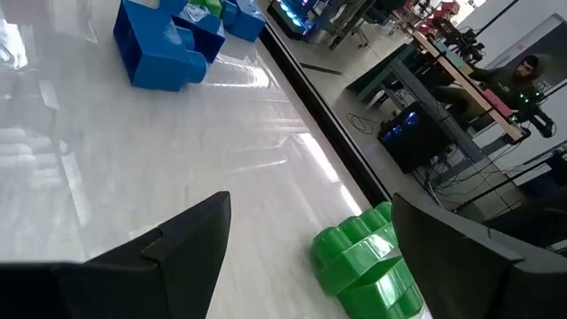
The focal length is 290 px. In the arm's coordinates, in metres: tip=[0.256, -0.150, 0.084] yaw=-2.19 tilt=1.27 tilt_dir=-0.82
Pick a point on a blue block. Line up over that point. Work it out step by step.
Blue block: pixel (246, 27)
Going straight down, the gripper lands at: (212, 293)
Offset right in the image ≈ -0.031 m (as if seen from straight overhead; perspective puts the point's pixel right of the landing spot)
Offset up in the image ≈ 0.316 m
Image right, in the arm's axes = (cos(yaw), sin(yaw)) = (cos(-2.19), sin(-2.19)) = (-0.580, -0.814)
Image up, in the arm's axes = (-sin(yaw), cos(yaw)) = (0.814, -0.580)
Move = offset right · image right + offset up · image up = -0.031 · (-0.580, -0.814) + 0.316 · (0.814, -0.580) = (0.275, -0.158) m
New position = tip + move = (0.256, -0.150) + (0.275, -0.158) = (0.531, -0.308) m
Length of the move = √(0.275² + (-0.158)²) = 0.317 m
Already lined up (within 0.02 m)? 0.317 ≥ 0.02, so no
